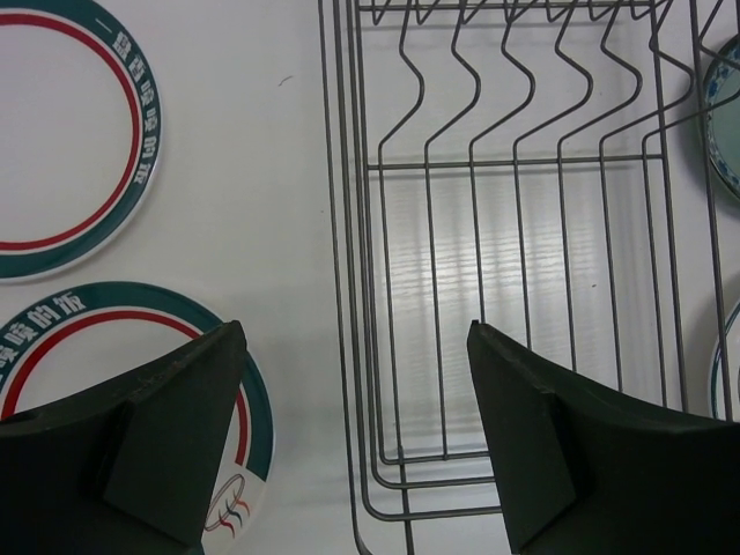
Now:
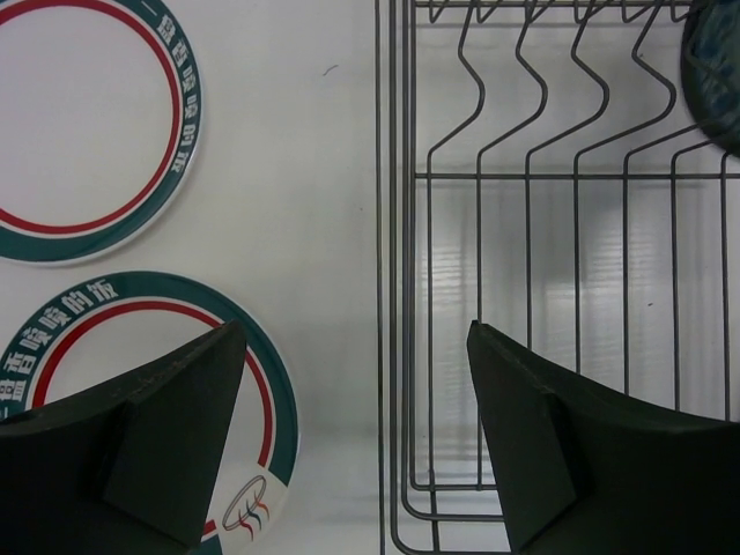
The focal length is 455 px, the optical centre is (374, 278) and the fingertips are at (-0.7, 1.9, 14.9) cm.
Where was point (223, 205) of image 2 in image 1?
[188, 213]
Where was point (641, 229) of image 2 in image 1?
[578, 212]
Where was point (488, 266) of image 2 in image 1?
[441, 257]
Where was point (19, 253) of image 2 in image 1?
out of view
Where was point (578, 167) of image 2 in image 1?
[517, 153]
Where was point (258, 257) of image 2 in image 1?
[225, 262]
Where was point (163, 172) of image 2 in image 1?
[126, 184]
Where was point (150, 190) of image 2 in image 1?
[114, 202]
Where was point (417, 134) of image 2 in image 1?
[368, 128]
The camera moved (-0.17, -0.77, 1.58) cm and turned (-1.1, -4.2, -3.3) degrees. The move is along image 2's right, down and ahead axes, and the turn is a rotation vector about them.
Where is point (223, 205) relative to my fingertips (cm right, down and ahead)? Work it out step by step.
Same point in image 1: (188, 213)
Lens distortion: small
Without the rotation = (188, 213) rotated by (1.1, 4.2, 3.3) degrees = (229, 196)
Disparity in y = 196 - 205 = -9 px, too small to triangulate
Estimated depth ≈ 29.7 cm
Right of the camera = (x - centre x) * depth / focal length = (223 - 374) * 29.7 / 455 = -9.9 cm
Down from the camera = (y - centre y) * depth / focal length = (205 - 278) * 29.7 / 455 = -4.8 cm
Offset = (right, down, depth) - fingertips = (-9.9, -4.8, 29.7) - (-0.7, 1.9, 14.9) = (-9.2, -6.7, 14.8) cm
Between the fingers? no
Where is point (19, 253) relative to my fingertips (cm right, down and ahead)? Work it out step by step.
Same point in image 1: out of view, so can't triangulate
Estimated depth ≈ 29.3 cm
Right of the camera ≈ -23.2 cm
Down from the camera ≈ -1.6 cm
Offset = (right, down, depth) - fingertips = (-23.2, -1.6, 29.3) - (-0.7, 1.9, 14.9) = (-22.5, -3.5, 14.4) cm
Between the fingers? no
